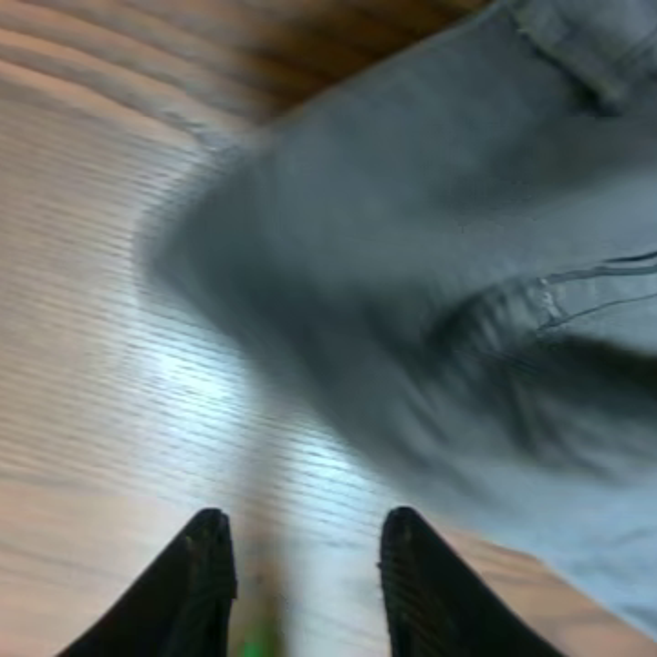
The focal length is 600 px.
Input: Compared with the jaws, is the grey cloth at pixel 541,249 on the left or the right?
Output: right
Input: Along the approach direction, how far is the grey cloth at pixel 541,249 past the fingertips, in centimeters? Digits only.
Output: 14.8
